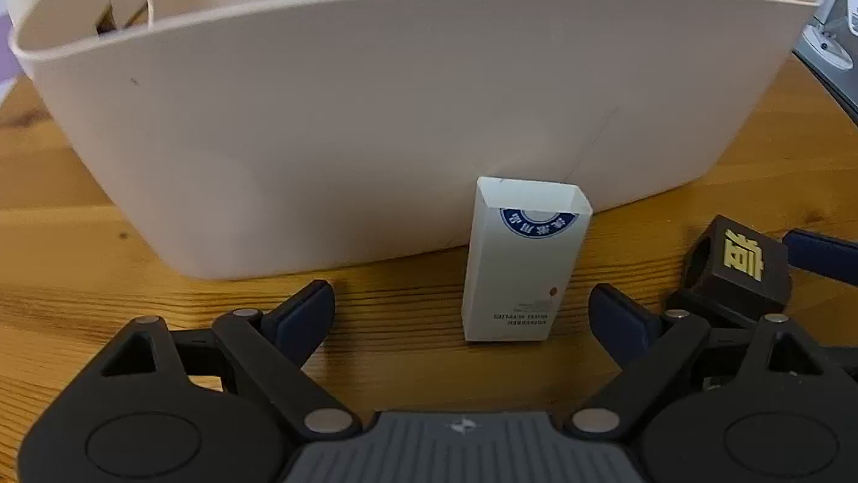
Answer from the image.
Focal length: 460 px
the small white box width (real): 3.3 centimetres
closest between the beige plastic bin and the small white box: The beige plastic bin
